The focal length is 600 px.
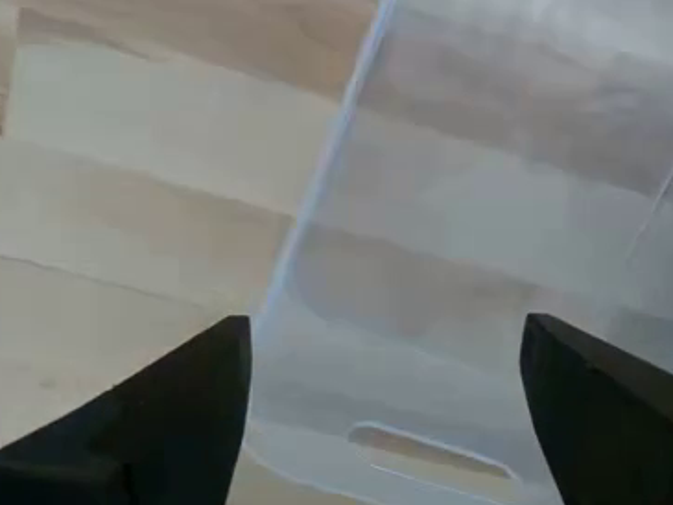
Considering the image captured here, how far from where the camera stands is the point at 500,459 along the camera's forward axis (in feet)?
0.880

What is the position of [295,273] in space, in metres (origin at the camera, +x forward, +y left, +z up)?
(0.232, 0.016, -0.008)

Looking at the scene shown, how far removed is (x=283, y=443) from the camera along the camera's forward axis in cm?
25.6

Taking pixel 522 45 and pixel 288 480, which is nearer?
pixel 522 45

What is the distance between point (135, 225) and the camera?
220 mm

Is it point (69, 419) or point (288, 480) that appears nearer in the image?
point (69, 419)

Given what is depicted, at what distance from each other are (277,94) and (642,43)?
0.133 meters

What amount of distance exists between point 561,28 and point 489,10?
1.07 inches

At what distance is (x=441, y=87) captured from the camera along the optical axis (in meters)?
0.213

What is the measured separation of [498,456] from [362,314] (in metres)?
0.095

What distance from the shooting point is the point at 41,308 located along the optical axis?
22.8 cm

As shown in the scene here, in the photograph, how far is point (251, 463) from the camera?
0.846 ft

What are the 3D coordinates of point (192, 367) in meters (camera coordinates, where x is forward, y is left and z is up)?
(0.080, 0.019, -0.015)

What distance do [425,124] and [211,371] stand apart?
158 millimetres

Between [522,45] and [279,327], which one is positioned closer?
[522,45]

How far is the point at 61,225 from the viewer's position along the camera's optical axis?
21.8cm

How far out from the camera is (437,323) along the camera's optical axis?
0.799 ft

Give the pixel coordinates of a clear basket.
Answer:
[530, 218]
